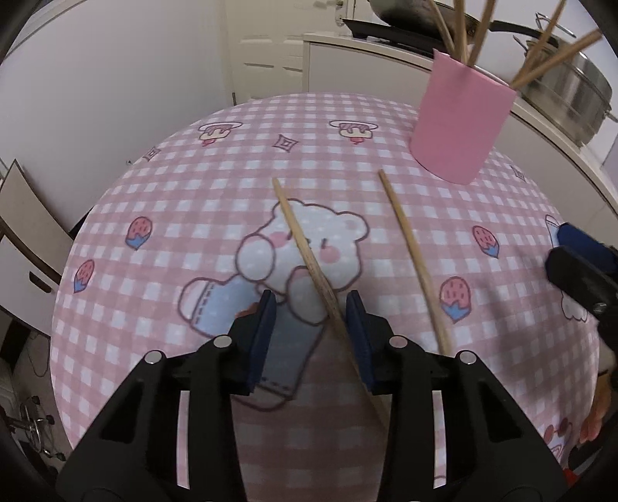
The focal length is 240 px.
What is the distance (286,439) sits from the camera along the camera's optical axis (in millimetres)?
84

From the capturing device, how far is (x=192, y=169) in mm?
193

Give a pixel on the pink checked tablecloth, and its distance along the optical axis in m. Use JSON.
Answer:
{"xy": [162, 216], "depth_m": 0.160}

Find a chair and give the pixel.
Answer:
(37, 426)

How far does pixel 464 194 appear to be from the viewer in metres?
0.186

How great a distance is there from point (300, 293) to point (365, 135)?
0.592ft

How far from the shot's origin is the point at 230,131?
0.232 metres

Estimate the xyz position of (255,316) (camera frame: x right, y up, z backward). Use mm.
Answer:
(-24, -33, -96)

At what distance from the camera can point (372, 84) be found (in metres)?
0.412

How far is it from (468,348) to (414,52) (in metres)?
0.531

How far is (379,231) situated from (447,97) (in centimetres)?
12.7

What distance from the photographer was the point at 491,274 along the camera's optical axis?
0.453 ft

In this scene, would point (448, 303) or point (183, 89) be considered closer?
point (448, 303)

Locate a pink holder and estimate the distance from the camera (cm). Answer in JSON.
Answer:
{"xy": [460, 124], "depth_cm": 15.1}

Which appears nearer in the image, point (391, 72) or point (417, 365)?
point (417, 365)

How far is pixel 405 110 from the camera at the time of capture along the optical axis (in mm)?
284

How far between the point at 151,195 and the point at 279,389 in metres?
0.183

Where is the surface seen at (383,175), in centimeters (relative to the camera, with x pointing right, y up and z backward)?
(6.0, 5.2, -18.8)

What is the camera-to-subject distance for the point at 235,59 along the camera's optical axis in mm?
1104

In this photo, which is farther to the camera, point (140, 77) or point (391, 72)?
point (140, 77)
